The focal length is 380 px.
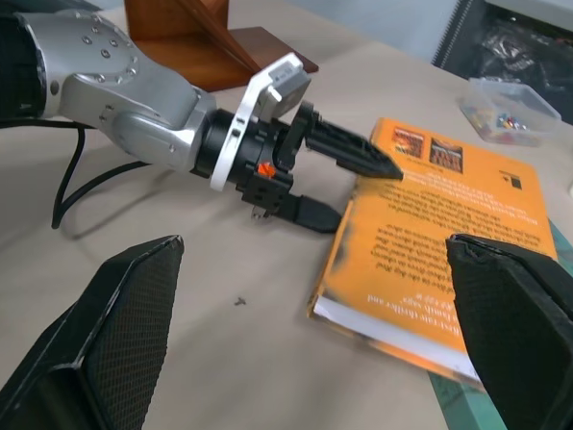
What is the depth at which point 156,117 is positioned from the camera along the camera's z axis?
0.234m

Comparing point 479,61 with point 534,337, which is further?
point 479,61

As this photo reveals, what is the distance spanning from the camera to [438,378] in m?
0.248

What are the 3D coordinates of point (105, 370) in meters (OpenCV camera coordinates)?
(-0.029, 0.025, 0.061)

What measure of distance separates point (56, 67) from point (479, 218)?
0.997 ft

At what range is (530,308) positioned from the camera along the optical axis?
67 mm

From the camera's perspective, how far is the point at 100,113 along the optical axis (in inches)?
9.04

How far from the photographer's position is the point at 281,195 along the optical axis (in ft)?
0.914

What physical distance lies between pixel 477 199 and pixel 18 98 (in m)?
0.326

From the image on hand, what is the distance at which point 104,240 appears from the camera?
291 mm

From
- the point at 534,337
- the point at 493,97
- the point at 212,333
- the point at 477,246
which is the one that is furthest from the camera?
the point at 493,97

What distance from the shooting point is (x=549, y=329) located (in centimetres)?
6.3

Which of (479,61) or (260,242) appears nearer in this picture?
(260,242)

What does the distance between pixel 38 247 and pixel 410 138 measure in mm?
324

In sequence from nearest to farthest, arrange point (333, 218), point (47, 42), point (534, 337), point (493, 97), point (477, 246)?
point (534, 337)
point (477, 246)
point (47, 42)
point (333, 218)
point (493, 97)

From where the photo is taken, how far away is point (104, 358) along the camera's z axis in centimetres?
6.1

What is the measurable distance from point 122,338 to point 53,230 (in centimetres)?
27.1

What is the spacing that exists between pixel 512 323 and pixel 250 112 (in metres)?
0.224

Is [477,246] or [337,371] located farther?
[337,371]

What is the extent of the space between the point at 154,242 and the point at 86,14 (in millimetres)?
206

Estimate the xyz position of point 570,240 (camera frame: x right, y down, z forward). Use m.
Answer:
(0.285, 0.026, 0.383)

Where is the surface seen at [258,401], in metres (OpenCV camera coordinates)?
(-0.017, 0.112, 0.228)

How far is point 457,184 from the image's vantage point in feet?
1.051
